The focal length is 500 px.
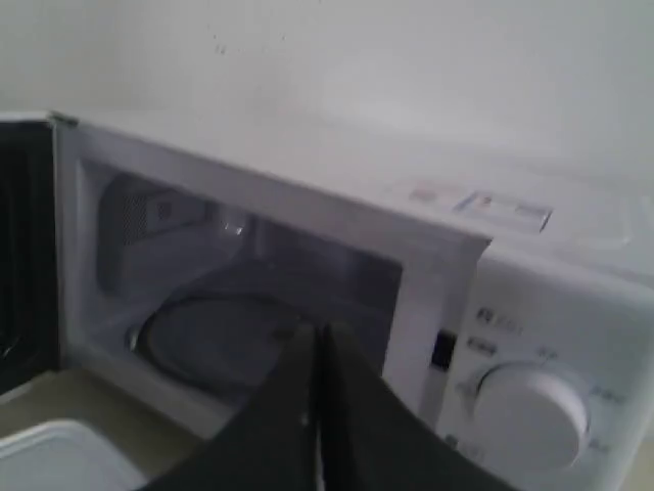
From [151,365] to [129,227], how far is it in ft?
0.451

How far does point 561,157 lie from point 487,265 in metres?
0.312

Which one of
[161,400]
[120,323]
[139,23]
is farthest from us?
[139,23]

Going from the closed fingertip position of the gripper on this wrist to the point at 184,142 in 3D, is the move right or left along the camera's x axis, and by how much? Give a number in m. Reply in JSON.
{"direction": "left", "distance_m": 0.100}

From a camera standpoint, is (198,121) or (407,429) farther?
(198,121)

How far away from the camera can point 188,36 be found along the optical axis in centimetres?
65.9

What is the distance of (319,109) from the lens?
59.6 centimetres

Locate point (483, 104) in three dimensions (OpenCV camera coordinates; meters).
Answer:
(0.159, -0.120, 0.506)

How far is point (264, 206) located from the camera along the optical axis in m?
0.306

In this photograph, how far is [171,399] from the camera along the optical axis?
0.407 meters

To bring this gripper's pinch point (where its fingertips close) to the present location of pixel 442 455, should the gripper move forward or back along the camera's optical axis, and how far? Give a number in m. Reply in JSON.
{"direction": "back", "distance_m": 0.053}

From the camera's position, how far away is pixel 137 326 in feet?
1.601

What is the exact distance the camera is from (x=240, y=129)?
17.99 inches

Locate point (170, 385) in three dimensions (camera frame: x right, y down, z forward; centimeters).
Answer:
(-12.6, 13.1, 41.3)

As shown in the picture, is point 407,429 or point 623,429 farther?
point 623,429

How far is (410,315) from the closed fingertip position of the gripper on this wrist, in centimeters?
16.4

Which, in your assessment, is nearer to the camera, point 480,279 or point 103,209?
point 480,279

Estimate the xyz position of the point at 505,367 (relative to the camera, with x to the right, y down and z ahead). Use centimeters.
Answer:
(8.1, 6.5, 22.9)

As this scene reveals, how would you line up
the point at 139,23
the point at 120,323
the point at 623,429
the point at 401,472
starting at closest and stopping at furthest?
the point at 401,472 → the point at 623,429 → the point at 120,323 → the point at 139,23

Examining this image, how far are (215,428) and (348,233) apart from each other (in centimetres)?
21.0

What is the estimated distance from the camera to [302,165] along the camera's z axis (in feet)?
1.147

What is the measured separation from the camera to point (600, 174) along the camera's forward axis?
47.5 cm

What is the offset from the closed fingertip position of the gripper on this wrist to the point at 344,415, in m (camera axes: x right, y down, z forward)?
(0.004, -0.002, -0.042)

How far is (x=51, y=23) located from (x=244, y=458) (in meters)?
0.877

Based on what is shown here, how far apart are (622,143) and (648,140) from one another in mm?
19

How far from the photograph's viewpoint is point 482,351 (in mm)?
234

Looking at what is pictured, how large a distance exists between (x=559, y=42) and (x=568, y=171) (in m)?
0.119
